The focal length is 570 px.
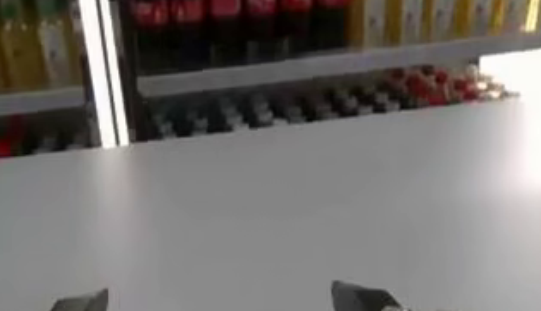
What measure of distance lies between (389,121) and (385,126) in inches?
0.65

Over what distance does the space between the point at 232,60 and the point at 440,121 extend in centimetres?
58.9

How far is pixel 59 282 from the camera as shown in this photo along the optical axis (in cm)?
36.9

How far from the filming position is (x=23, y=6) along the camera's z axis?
1.019 metres

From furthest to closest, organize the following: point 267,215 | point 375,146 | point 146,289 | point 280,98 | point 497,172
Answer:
point 280,98 > point 375,146 > point 497,172 > point 267,215 > point 146,289

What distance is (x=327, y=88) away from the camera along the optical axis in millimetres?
1434

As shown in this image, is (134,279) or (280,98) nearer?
(134,279)

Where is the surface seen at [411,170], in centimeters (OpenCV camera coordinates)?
(12.1, 1.4, 51.3)

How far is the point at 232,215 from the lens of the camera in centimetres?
44.6

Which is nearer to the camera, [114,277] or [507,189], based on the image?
[114,277]

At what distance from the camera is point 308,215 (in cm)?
44.4

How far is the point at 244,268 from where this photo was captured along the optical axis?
0.382m

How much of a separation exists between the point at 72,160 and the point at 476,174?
372 mm

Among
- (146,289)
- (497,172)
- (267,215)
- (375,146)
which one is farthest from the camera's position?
(375,146)

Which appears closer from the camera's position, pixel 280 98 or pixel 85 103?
pixel 85 103

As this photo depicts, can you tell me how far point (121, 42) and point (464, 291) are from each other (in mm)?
774

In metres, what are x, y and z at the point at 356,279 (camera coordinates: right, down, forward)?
(0.054, 0.079, 0.368)

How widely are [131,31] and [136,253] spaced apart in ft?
2.341

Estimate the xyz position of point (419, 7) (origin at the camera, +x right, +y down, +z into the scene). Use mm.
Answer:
(288, -288, 1163)

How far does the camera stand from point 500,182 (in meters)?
0.489

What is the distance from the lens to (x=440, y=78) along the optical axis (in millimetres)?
1349

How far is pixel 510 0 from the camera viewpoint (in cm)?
119.9

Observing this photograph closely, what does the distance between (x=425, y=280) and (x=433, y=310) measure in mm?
29
